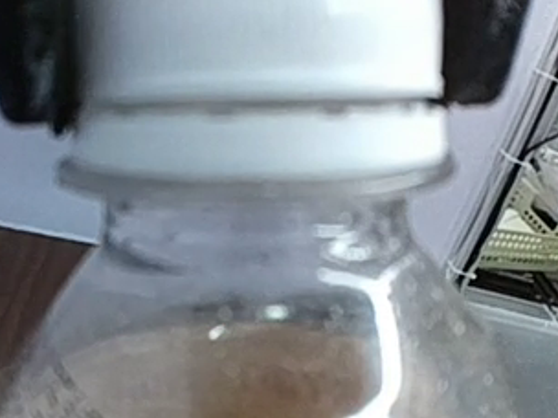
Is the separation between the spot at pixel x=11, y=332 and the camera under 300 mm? no
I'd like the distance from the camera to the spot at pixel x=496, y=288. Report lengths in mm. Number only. 920
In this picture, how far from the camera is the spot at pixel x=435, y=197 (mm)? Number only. 776
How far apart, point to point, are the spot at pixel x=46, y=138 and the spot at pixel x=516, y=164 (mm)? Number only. 571
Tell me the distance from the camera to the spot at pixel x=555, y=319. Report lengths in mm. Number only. 886
